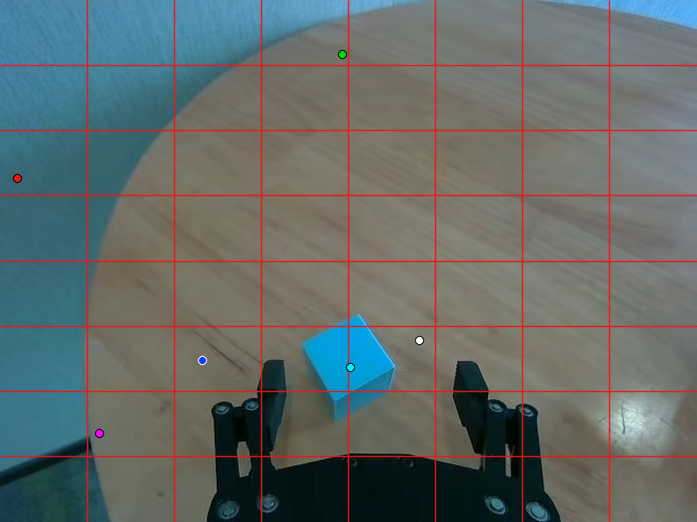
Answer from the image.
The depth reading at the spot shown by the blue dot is 21.4 cm.
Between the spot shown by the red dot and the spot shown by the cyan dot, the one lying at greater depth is the spot shown by the red dot.
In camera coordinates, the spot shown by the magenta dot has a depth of 19.3 cm.
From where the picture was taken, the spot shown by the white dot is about 22.0 cm away.
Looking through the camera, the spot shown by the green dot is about 37.8 cm away.
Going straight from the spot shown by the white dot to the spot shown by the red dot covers 41.4 cm.
